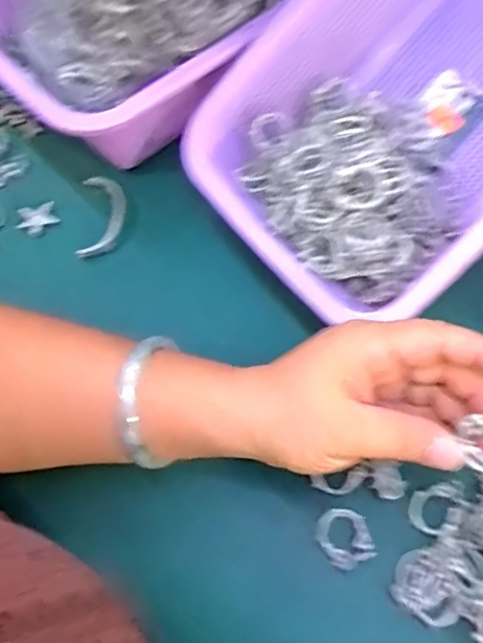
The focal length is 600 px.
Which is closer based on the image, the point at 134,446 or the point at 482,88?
the point at 134,446

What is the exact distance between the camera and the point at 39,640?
221 mm

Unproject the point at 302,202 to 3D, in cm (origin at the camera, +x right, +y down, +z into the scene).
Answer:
(3.6, -6.7, 33.4)

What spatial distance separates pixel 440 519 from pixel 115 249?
0.269 metres

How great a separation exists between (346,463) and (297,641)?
0.113 m

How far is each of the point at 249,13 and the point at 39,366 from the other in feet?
0.838

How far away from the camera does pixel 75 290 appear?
0.429 meters

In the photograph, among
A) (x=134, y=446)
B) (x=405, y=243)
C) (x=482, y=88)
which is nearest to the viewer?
(x=134, y=446)

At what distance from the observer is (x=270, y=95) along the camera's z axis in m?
0.390

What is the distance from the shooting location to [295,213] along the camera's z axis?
33.1cm

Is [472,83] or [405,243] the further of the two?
[472,83]

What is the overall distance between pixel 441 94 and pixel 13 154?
0.308 meters

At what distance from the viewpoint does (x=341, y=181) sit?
0.333m

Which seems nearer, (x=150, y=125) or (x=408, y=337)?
(x=408, y=337)

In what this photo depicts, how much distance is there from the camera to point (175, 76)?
1.227ft

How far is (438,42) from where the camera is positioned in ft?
1.285

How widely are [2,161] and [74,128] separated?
0.117 m

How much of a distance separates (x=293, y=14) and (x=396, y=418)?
10.36 inches

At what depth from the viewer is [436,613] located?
0.297 m

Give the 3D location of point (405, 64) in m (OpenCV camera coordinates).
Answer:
(0.114, -0.176, 0.398)

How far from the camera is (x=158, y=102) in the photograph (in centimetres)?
37.1

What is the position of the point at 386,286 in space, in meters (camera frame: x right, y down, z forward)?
(0.088, -0.021, 0.348)

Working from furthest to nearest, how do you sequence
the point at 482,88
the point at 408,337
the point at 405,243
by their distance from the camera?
the point at 482,88 → the point at 405,243 → the point at 408,337
